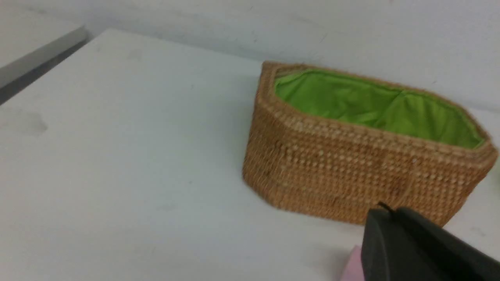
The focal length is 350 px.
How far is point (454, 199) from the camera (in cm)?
37.5
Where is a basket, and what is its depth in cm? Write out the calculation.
Pixel: (327, 165)
Edge pixels: (251, 128), (485, 175)
Size in the image = √((485 − 251)² + (175 − 128)²) = 239 px
Physical size ≈ 24.6 cm
Depth = focal length × physical size ÷ size in the image = 350 × 24.6 ÷ 239 = 36.0 cm
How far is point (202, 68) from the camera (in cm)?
67.5
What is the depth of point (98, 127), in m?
0.462
